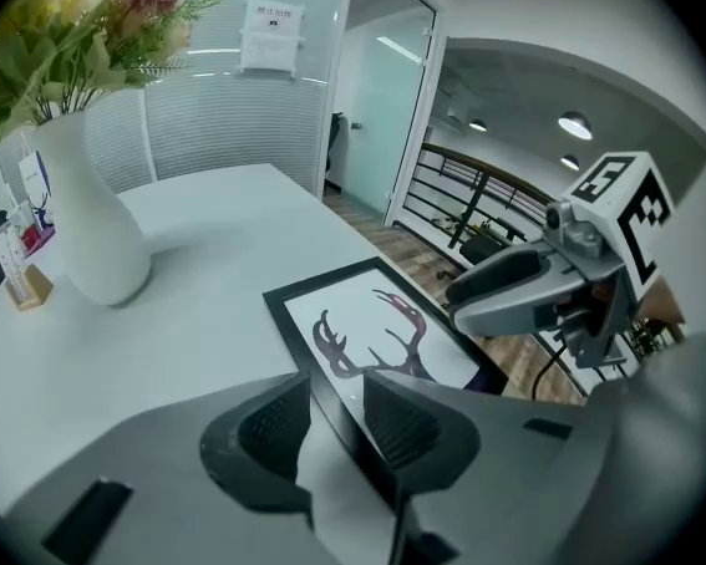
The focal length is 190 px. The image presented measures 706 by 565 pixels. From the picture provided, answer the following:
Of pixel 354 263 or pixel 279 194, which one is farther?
pixel 279 194

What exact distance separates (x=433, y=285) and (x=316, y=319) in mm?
1490

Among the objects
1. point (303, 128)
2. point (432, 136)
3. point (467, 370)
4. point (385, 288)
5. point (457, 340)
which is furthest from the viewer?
point (432, 136)

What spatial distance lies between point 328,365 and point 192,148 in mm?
1309

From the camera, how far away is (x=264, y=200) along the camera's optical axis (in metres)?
0.354

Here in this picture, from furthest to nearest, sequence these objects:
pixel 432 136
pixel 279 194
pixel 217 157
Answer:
pixel 432 136 > pixel 217 157 > pixel 279 194

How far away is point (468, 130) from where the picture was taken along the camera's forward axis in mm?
3843

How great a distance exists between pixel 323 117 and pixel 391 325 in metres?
1.432

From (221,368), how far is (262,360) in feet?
0.111

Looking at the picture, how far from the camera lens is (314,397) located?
11.6 centimetres

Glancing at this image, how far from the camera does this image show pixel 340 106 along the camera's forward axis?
1.855 metres

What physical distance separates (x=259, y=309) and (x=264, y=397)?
11.2 centimetres

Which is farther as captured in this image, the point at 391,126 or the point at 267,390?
the point at 391,126

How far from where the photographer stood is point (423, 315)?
190 millimetres

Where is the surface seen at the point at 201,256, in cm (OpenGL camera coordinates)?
(-19.8, 3.3, -20.1)

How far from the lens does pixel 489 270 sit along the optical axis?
0.164 metres

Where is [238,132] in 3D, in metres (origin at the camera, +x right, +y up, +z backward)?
(-0.651, 0.874, -0.793)

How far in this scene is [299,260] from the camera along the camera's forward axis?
0.230m

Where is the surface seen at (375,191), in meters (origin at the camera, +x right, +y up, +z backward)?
(0.268, 1.055, -2.032)

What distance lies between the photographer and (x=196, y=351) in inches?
4.81

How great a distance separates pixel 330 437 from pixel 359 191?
8.087ft

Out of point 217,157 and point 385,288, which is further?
point 217,157

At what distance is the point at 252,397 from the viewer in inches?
2.72
